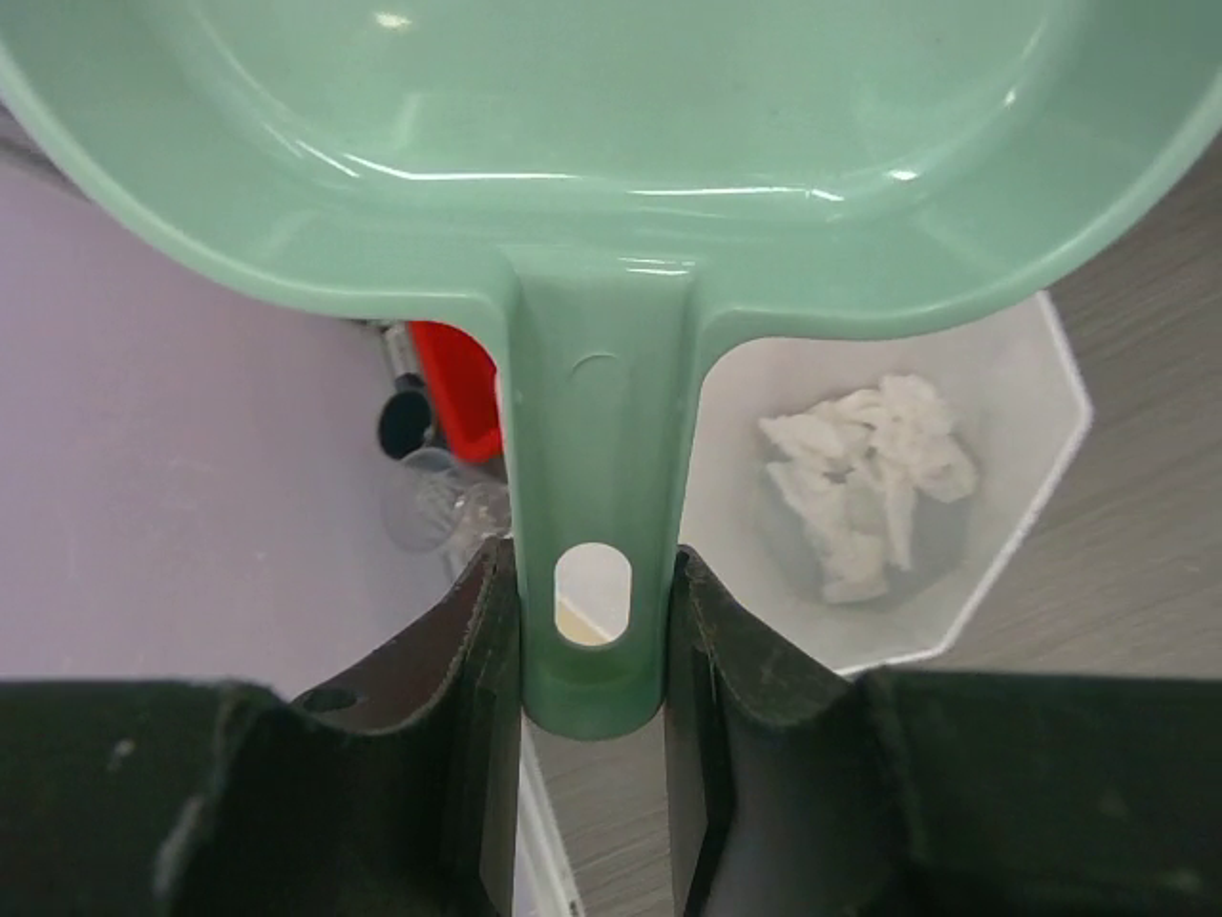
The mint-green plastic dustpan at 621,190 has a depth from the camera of 0.102 m.
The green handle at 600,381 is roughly 0.024 m across.
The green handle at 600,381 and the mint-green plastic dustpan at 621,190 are 0.026 m apart.
